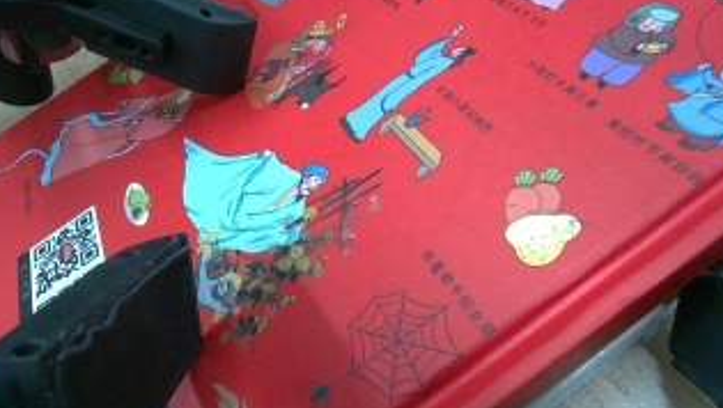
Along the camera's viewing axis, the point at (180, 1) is 11.9cm out.
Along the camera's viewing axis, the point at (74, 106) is 16.7cm out.
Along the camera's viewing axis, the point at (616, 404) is 9.7cm out.
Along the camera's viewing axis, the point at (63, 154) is 14.8cm out.
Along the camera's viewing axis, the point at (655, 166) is 7.2cm out.
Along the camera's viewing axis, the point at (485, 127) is 8.9cm out.
